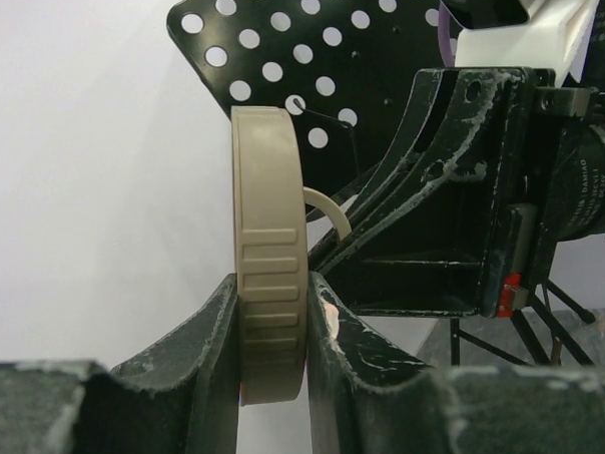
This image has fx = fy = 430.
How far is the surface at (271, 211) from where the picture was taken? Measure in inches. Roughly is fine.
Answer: 5 in
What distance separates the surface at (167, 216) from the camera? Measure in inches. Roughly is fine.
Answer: 27 in
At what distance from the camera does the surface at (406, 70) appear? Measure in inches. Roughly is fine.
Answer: 20 in
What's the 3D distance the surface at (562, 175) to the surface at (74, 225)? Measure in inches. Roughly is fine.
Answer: 24 in
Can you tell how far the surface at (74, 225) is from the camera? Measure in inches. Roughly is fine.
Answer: 23 in
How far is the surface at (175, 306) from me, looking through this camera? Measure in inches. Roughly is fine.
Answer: 26 in
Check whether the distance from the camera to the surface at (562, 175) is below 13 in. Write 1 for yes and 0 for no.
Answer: 1
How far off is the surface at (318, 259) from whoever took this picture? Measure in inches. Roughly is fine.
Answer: 7 in
